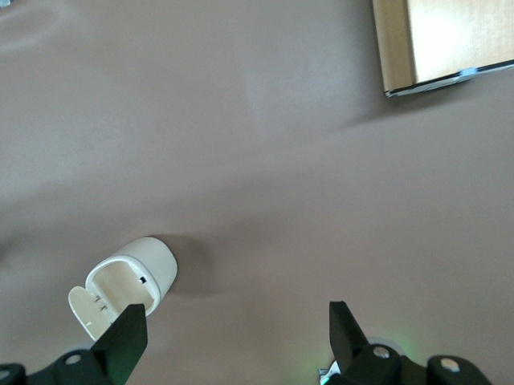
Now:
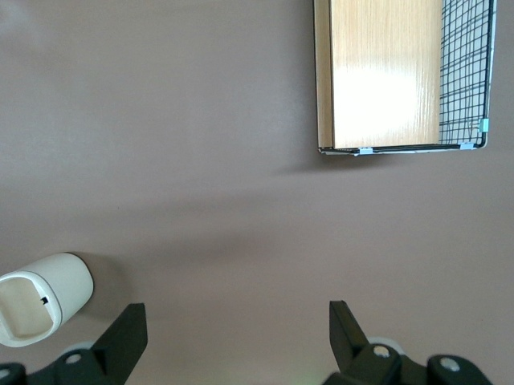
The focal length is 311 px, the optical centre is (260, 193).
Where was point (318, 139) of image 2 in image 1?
[384, 83]
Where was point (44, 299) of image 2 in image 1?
[142, 279]
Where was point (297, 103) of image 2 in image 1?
[356, 48]
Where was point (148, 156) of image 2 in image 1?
[210, 130]
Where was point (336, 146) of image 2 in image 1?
[418, 79]
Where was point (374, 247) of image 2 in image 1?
[456, 188]
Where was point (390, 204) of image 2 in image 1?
[470, 140]
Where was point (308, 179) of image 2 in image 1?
[377, 127]
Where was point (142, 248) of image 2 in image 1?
[218, 222]
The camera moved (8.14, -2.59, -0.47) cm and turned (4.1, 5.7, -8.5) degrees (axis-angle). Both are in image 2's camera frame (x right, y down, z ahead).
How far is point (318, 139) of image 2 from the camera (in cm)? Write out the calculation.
In image 1: (384, 83)
Lens distortion: small
Without the rotation = (384, 83) rotated by (-4.1, -5.7, 8.5) degrees = (360, 127)
Disparity in x = 360 - 318 = 42 px
Pixels from centre = 360 - 260 = 100 px
Depth = (focal length * move right - pixels from centre * move ahead) / disparity = (311 * 8.14 - 100 * (-0.47)) / 42 = (2531.54 - (-47)) / 42 = 2578.54 / 42 = 61.4 cm
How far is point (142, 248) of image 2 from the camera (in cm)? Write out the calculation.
In image 1: (218, 222)
Lens distortion: small
Without the rotation = (218, 222) rotated by (-4.1, -5.7, 8.5) degrees = (180, 236)
Disparity in x = 180 - 142 = 38 px
Pixels from centre = 180 - 260 = -80 px
Depth = (focal length * move right - pixels from centre * move ahead) / disparity = (311 * 8.14 - (-80) * (-0.47)) / 38 = (2531.54 - 37.6) / 38 = 2493.94 / 38 = 65.6 cm
